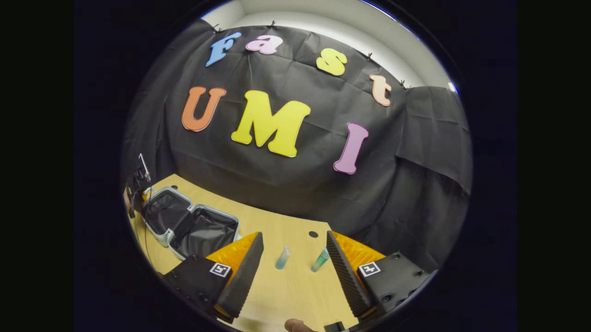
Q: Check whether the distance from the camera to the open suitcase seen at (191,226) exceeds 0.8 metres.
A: No.
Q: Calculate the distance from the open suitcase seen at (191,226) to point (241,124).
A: Approximately 0.588 metres.
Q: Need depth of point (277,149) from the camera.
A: Approximately 0.717 metres.
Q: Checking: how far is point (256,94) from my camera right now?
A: Approximately 0.651 metres.
